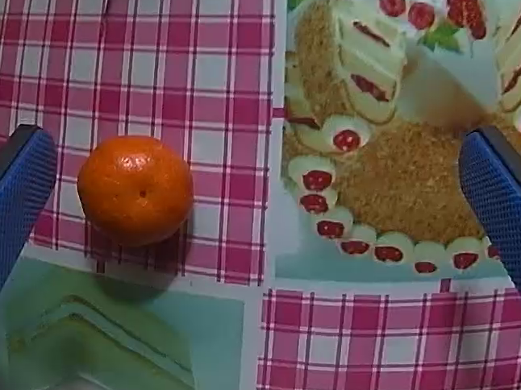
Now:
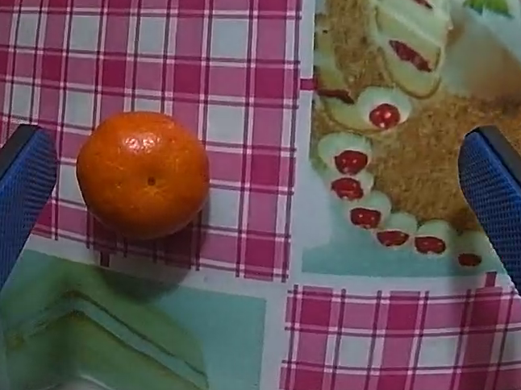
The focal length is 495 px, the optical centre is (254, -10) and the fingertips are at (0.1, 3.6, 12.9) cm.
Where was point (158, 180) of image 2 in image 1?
[149, 193]
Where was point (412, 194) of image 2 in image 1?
[372, 209]
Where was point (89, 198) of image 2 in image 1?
[88, 209]
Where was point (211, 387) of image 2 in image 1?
[196, 384]
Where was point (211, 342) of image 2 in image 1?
[196, 341]
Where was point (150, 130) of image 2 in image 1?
[141, 151]
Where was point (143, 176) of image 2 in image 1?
[135, 190]
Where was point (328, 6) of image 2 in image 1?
[297, 44]
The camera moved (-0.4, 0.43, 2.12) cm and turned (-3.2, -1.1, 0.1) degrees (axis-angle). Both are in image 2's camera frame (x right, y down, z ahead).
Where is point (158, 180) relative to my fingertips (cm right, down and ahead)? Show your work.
Same point in image 1: (149, 193)
Lens distortion: too large to triangulate
Estimated depth ≈ 11.7 cm
Right of the camera ≈ -2.4 cm
Down from the camera ≈ 4.8 cm
Offset = (right, down, depth) − fingertips = (-2.4, 4.8, 11.7) − (0.1, 3.6, 12.9) = (-2.5, 1.2, -1.2) cm
Would closing now pinch that exact spot? maybe
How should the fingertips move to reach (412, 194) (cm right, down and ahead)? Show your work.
Same point in image 1: (372, 209)
Lens distortion: too large to triangulate
Estimated depth ≈ 12.7 cm
Right of the camera ≈ 4.5 cm
Down from the camera ≈ 5.8 cm
Offset = (right, down, depth) − fingertips = (4.5, 5.8, 12.7) − (0.1, 3.6, 12.9) = (4.4, 2.2, -0.2) cm
Would closing now pinch that exact spot? no
